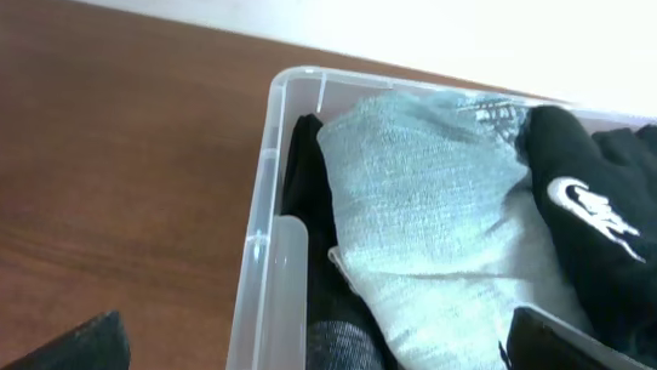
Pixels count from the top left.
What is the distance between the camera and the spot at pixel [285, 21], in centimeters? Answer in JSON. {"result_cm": 56.4}
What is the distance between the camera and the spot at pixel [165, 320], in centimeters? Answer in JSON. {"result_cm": 25.5}
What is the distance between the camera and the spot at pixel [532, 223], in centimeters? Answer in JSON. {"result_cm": 18.8}
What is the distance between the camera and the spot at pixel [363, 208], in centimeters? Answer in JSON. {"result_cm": 17.2}
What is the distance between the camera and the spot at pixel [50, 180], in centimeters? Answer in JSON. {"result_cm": 32.4}
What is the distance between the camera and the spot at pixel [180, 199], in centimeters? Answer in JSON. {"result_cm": 33.1}
